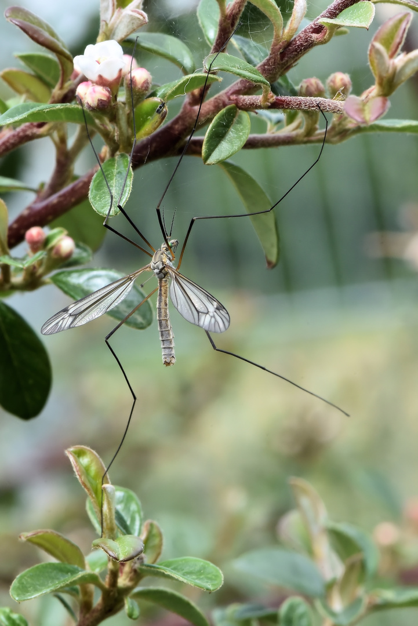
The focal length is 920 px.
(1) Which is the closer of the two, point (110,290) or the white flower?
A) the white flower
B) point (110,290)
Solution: A
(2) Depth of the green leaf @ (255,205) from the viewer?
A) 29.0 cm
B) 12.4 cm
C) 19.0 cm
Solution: B
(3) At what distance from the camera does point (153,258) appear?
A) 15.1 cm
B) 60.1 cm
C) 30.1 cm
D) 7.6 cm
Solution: A
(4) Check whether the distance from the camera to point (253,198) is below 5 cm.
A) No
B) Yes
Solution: A
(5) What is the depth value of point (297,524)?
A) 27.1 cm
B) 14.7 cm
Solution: B
